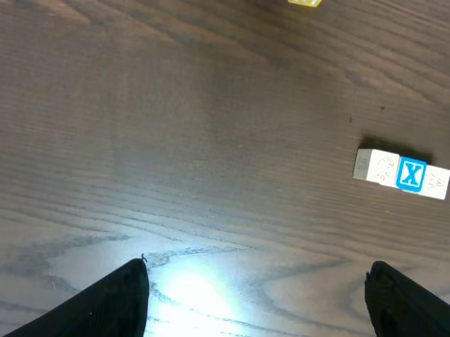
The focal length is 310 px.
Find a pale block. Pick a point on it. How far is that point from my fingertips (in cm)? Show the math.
Where the fingertips would meet: at (255, 276), depth ≈ 9.5 cm
Pale block: at (436, 181), depth ≈ 29.8 cm
Ahead = object depth - fingertip depth = 29.8 - 9.5 = 20.3 cm
Right of the fingertips ≈ 17.6 cm
Down from the fingertips ≈ -2.2 cm
Distance = √(ahead² + right² + down²) = √(20.3² + 17.6² + (-2.2)²) = 27.0 cm
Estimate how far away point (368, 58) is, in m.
0.311
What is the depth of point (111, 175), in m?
0.271
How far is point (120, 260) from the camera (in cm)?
27.7
